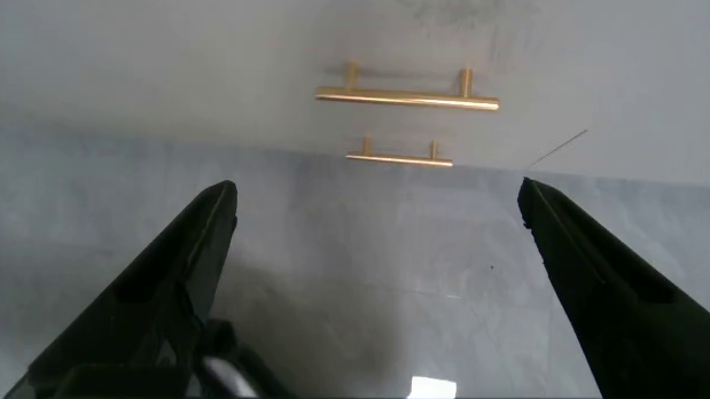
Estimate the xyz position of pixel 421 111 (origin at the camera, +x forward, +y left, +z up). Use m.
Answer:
(0.390, -0.069, 0.092)

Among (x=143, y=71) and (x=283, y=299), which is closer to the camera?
(x=143, y=71)

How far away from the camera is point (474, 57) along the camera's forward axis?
0.940ft

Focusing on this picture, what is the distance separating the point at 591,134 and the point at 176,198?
0.744 meters

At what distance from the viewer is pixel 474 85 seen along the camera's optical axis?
1.087 ft

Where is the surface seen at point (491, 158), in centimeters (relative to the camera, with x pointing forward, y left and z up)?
(56.0, -20.4, 6.1)

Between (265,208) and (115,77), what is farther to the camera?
(265,208)

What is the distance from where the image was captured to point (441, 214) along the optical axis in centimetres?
71.7

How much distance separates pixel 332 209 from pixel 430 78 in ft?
1.478

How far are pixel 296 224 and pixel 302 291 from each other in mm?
134

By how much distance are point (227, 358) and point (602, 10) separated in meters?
0.548

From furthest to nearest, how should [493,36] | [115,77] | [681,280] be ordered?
[681,280], [115,77], [493,36]

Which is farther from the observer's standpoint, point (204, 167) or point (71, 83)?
point (204, 167)

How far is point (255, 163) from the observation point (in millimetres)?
768

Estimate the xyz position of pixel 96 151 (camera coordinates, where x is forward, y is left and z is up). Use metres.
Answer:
(0.819, 0.570, 0.105)

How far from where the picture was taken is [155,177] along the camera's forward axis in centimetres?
79.5

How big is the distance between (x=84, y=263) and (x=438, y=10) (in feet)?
2.900

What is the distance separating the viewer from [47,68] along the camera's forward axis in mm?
368

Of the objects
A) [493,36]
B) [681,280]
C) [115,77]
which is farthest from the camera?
[681,280]

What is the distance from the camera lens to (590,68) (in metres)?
0.289

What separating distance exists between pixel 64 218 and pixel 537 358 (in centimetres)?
101.6

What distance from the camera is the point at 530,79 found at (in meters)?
0.314

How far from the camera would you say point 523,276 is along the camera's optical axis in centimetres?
69.3
